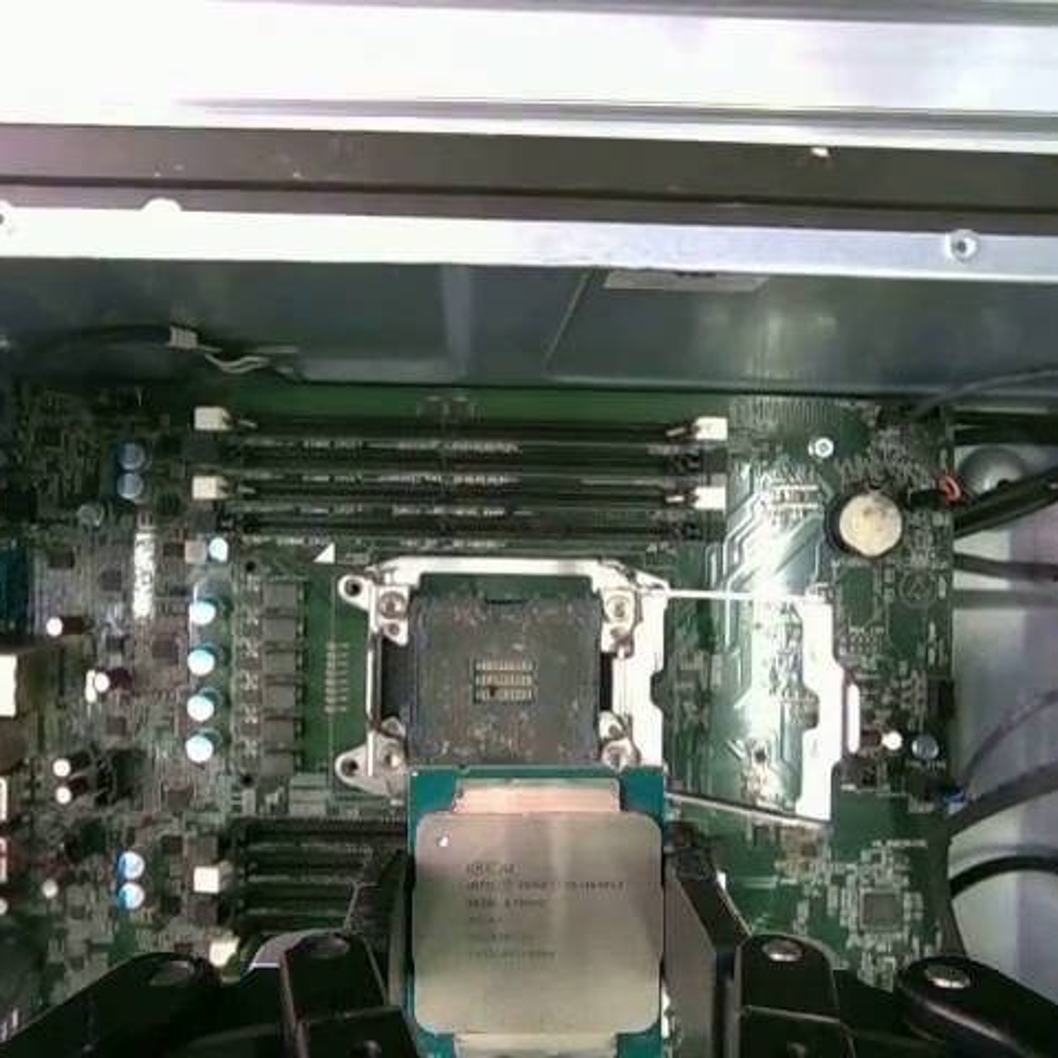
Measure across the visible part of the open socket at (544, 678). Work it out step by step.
Physical size ~ 8.7 cm
Edges: (368, 677), (652, 680)
Size in the image = sqrt((652 - 368)**2 + (680 - 677)**2) = 284 px
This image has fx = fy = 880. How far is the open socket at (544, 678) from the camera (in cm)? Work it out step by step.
Depth = focal length * physical size / size in the image = 880 * 8.7 / 284 = 27.0 cm
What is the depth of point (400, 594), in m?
0.267
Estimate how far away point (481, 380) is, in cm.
26.8
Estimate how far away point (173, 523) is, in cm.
27.1
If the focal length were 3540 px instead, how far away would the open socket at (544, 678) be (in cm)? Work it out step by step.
Depth = focal length * physical size / size in the image = 3540 * 8.7 / 284 = 108.4 cm
